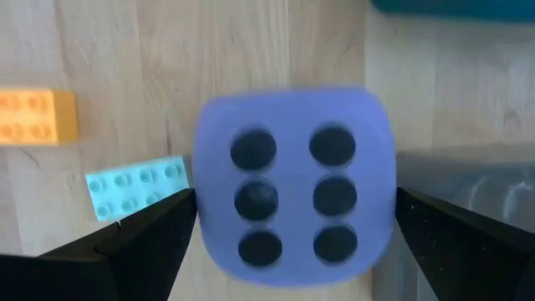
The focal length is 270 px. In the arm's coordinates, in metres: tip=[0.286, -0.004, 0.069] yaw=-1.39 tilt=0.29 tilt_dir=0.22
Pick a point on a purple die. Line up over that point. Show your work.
Purple die: pixel (294, 158)
Spot straight below the gripper: (294, 198)
Gap right in the image ≈ -0.002 m
Gap up in the image ≈ 0.017 m
Image right, in the arm's axes = (cos(yaw), sin(yaw)) = (cos(-1.39), sin(-1.39)) = (0.180, -0.984)
Image up, in the arm's axes = (-sin(yaw), cos(yaw)) = (0.984, 0.180)
Move = gap right × image right + gap up × image up = -0.002 × (0.180, -0.984) + 0.017 × (0.984, 0.180) = (0.016, 0.005) m
Goal = tip + move = (0.286, -0.004) + (0.016, 0.005) = (0.302, 0.001) m
Length of the move = √(0.016² + 0.005²) = 0.017 m
Already lined up (within 0.02 m)? 0.017 < 0.02, so yes
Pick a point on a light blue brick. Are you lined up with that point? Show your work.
Light blue brick: pixel (127, 187)
Spot straight below the gripper: (294, 198)
Gap right in the image ≈ -0.100 m
Gap up in the image ≈ -0.008 m (as if seen from straight overhead; perspective puts the point's pixel above the landing spot)
Image right, in the arm's axes = (cos(yaw), sin(yaw)) = (cos(-1.39), sin(-1.39)) = (0.180, -0.984)
Image up, in the arm's axes = (-sin(yaw), cos(yaw)) = (0.984, 0.180)
Move = gap right × image right + gap up × image up = -0.100 × (0.180, -0.984) + (-0.008) × (0.984, 0.180) = (-0.026, 0.097) m
Goal = tip + move = (0.286, -0.004) + (-0.026, 0.097) = (0.260, 0.093) m
Length of the move = √((-0.026)² + 0.097²) = 0.100 m
Lined up (within 0.02 m)? 0.100 ≥ 0.02, so no
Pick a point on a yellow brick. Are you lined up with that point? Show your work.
Yellow brick: pixel (38, 111)
Spot straight below the gripper: (294, 198)
Gap right in the image ≈ -0.143 m
Gap up in the image ≈ 0.037 m
Image right, in the arm's axes = (cos(yaw), sin(yaw)) = (cos(-1.39), sin(-1.39)) = (0.180, -0.984)
Image up, in the arm's axes = (-sin(yaw), cos(yaw)) = (0.984, 0.180)
Move = gap right × image right + gap up × image up = -0.143 × (0.180, -0.984) + 0.037 × (0.984, 0.180) = (0.011, 0.147) m
Goal = tip + move = (0.286, -0.004) + (0.011, 0.147) = (0.297, 0.143) m
Length of the move = √(0.011² + 0.147²) = 0.147 m
Lined up (within 0.02 m)? 0.147 ≥ 0.02, so no
